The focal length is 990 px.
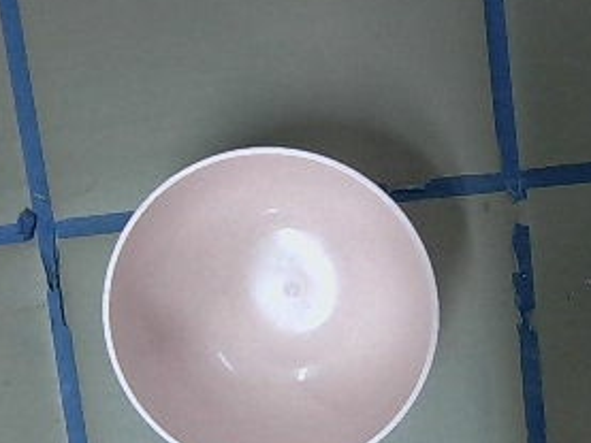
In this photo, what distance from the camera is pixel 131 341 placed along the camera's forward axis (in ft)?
1.511

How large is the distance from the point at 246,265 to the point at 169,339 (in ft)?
0.173

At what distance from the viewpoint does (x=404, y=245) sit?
454mm

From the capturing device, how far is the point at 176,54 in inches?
19.68

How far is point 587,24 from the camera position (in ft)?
1.551

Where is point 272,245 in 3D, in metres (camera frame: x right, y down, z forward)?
(-0.012, 0.012, 0.498)

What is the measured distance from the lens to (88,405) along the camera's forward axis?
1.724ft

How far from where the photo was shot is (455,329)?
0.497 m

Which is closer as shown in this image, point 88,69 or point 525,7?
point 525,7

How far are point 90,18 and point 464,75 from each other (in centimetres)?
18.7

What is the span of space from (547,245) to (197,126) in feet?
0.608

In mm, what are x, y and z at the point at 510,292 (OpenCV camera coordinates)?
(109, 36, 491)

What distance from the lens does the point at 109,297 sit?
0.447 m

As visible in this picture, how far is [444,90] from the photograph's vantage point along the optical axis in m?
0.485

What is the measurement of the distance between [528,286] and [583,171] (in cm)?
6.4

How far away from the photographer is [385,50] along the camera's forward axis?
19.15 inches

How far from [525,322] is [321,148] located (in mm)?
136

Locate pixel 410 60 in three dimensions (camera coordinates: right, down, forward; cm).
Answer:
(5.7, -7.9, 48.5)

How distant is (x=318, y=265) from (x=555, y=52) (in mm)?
157
